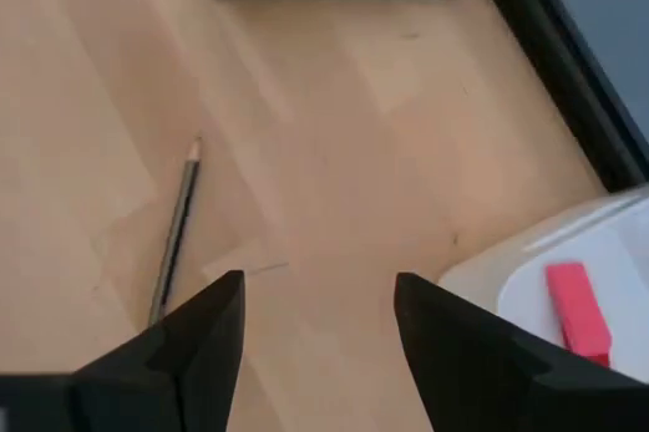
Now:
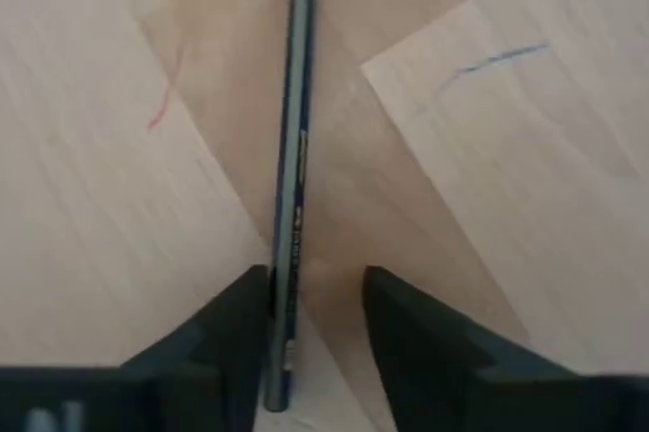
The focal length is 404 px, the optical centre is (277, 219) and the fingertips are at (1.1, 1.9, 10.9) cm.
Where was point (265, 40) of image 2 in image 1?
[154, 256]
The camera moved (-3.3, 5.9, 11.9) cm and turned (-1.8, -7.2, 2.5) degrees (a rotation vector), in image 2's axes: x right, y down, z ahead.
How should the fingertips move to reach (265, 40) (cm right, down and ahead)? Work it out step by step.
In image 1: (154, 256)
Lens distortion: small
Corrected for the turn = (154, 256) rotated by (1.8, 7.2, -2.5) degrees = (209, 246)
Disparity in y = 246 - 40 = 206 px
Pixels from centre = 246 - 219 = 27 px
Depth = (focal length · move down - pixels from centre · move ahead) / disparity = (404 · 5.9 - 27 · 11.9) / 206 = (2383.6 - 321.3) / 206 = 2062.3 / 206 = 10.0 cm
Right of the camera = (x - centre x) · depth / focal length = (265 - 277) · 10.0 / 404 = -0.3 cm
Down from the camera = (y - centre y) · depth / focal length = (40 - 219) · 10.0 / 404 = -4.4 cm
Offset = (right, down, depth) - fingertips = (-0.3, -4.4, 10.0) - (1.1, 1.9, 10.9) = (-1.4, -6.3, -0.9) cm
Between the fingers? no
